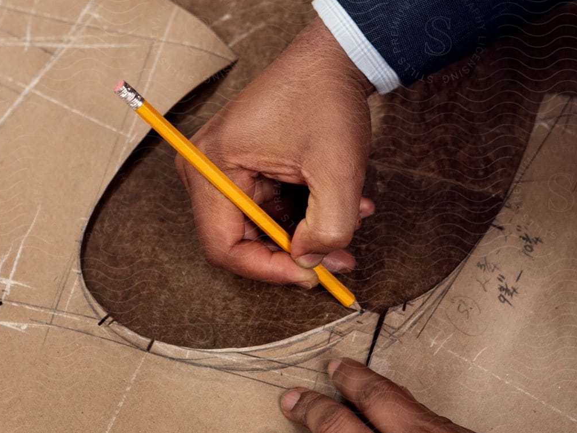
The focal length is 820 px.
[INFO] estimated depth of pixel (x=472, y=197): 49.0 centimetres
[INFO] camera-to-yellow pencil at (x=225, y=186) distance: 44.2 centimetres
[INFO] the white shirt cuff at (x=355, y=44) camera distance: 45.5 centimetres
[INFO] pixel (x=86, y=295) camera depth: 47.1 centimetres
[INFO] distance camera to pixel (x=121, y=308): 47.3 centimetres
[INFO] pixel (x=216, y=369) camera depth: 46.0 centimetres
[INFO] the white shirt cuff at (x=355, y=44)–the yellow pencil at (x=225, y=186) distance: 10.9 centimetres
